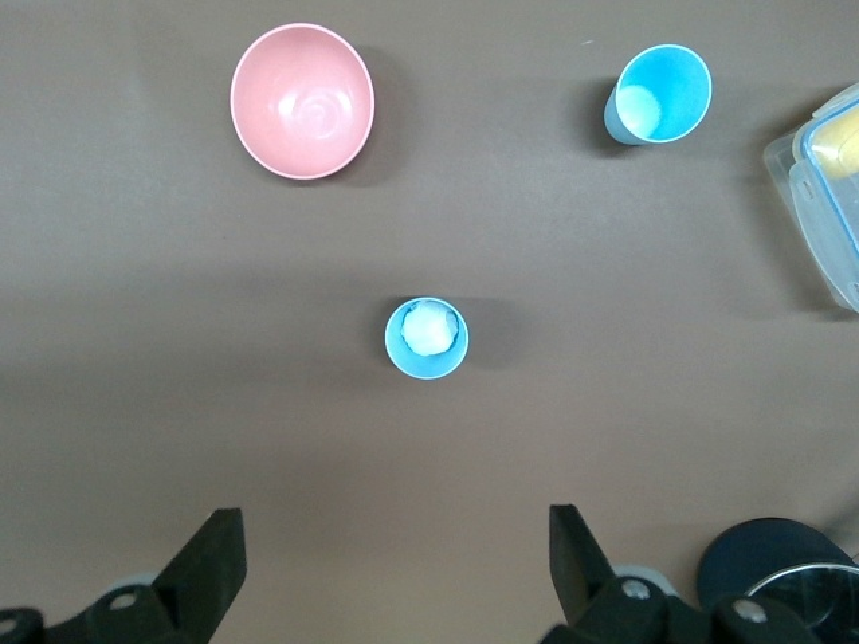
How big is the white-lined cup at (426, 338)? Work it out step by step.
Real size ≈ 8.1 cm
Endpoints: (385, 338), (467, 338)
Size in the image = 467 - 385 = 82 px
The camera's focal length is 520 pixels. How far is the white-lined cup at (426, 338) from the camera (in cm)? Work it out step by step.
Depth = focal length × real size / size in the image = 520 × 8.1 / 82 = 51.4 cm
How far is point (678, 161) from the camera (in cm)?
50.3
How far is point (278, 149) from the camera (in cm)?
49.8
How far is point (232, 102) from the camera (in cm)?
47.0
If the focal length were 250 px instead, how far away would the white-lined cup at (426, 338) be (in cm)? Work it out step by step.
Depth = focal length × real size / size in the image = 250 × 8.1 / 82 = 24.7 cm
